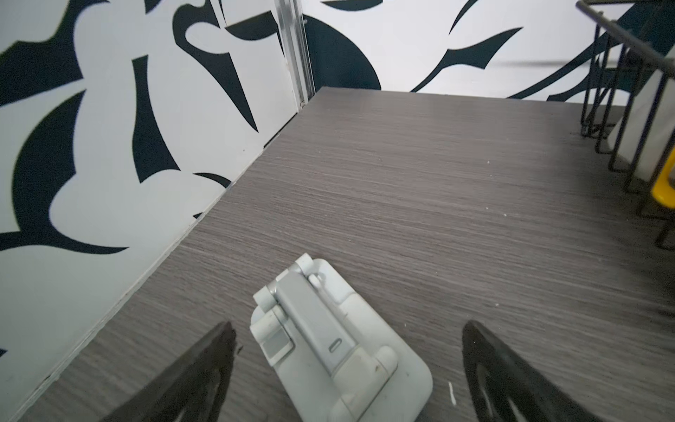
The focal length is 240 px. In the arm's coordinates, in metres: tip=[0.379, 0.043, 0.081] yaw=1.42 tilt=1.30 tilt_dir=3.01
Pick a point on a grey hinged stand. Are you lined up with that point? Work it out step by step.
Grey hinged stand: pixel (328, 340)
Going straight down, the gripper lands at: (350, 372)
Gap right in the image ≈ -0.012 m
Gap up in the image ≈ 0.015 m
Image right, in the arm's axes = (cos(yaw), sin(yaw)) = (cos(1.42), sin(1.42)) = (0.150, 0.989)
Image up, in the arm's axes = (-sin(yaw), cos(yaw)) = (-0.989, 0.150)
Move = gap right × image right + gap up × image up = -0.012 × (0.150, 0.989) + 0.015 × (-0.989, 0.150) = (-0.017, -0.010) m
Goal = tip + move = (0.379, 0.043) + (-0.017, -0.010) = (0.362, 0.033) m
Distance to move = √((-0.017)² + (-0.010)²) = 0.01972 m
Lined up (within 0.02 m)? 0.01972 < 0.02, so yes
